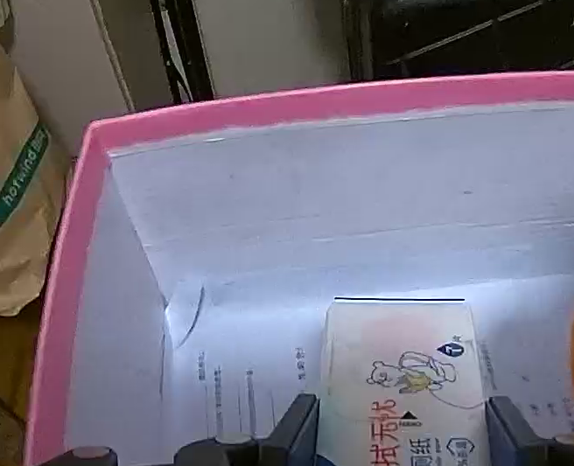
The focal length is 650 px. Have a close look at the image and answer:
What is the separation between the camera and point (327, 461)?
5.61 inches

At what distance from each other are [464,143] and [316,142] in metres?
0.049

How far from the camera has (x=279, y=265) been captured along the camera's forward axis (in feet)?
0.824

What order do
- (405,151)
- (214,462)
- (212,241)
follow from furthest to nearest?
(212,241) > (405,151) > (214,462)

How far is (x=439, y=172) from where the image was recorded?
0.713 ft

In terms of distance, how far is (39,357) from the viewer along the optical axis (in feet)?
0.474

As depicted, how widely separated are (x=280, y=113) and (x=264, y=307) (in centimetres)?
9.7

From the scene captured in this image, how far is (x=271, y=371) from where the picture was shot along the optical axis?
254mm

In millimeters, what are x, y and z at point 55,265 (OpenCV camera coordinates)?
(-60, 8, 162)

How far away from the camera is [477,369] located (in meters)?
0.163

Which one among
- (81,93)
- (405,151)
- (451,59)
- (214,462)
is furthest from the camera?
(81,93)

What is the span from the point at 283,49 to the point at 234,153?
2.625 ft

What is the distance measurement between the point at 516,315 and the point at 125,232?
15.7cm

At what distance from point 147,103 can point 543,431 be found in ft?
3.578

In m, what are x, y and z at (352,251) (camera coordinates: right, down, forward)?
(0.025, 0.007, 0.247)

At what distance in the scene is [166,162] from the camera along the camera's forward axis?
20.9 centimetres

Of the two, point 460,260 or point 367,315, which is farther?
point 460,260

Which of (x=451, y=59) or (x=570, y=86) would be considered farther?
(x=451, y=59)

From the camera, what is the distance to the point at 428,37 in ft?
2.345

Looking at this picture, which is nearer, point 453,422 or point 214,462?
point 214,462

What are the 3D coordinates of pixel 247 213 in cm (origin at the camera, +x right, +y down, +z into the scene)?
(-1.4, -0.7, 22.9)

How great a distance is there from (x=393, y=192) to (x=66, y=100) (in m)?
1.017

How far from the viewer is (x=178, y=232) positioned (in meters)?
0.234
